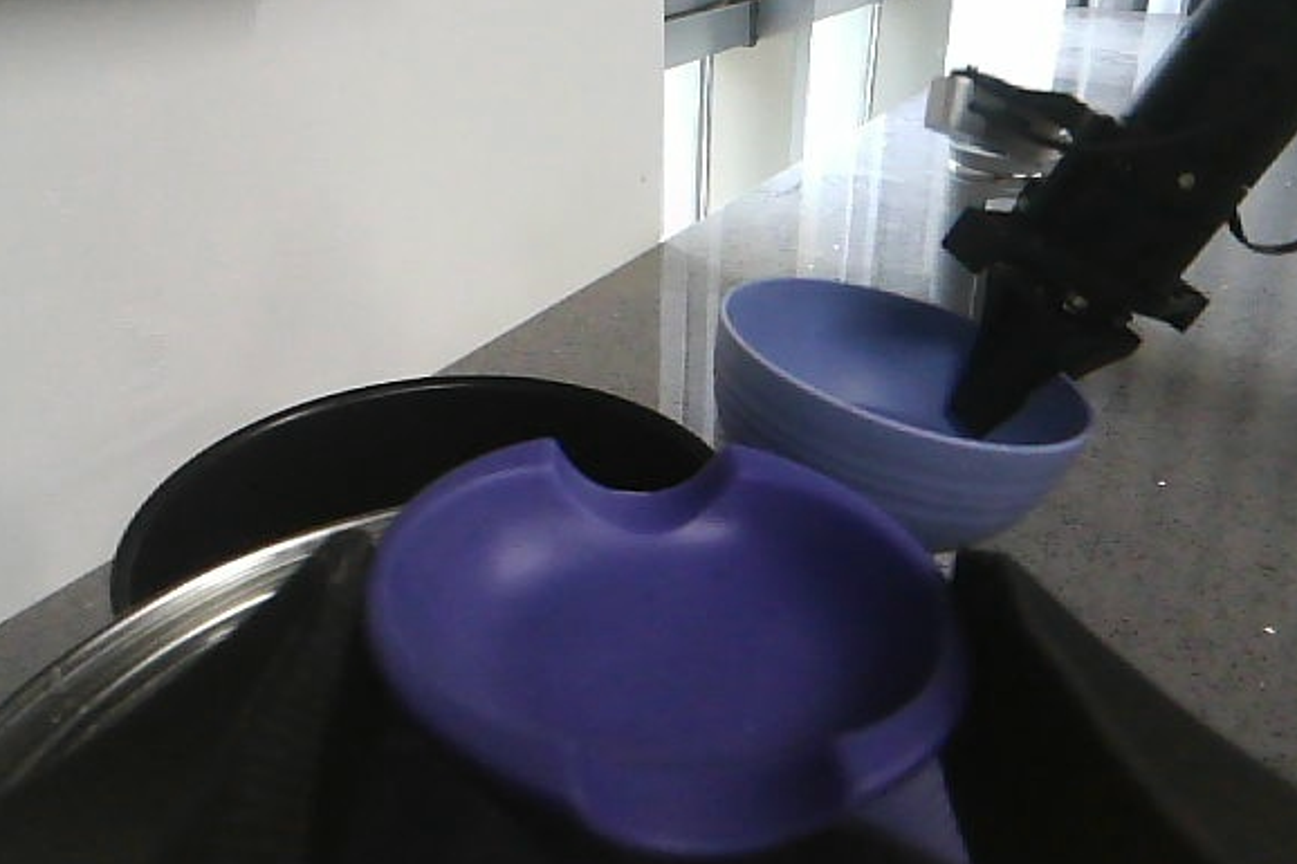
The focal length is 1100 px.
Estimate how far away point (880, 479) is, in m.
0.373
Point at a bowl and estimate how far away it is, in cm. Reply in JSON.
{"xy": [838, 373], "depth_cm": 47.7}
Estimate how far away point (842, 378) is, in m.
0.476
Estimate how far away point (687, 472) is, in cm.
32.1
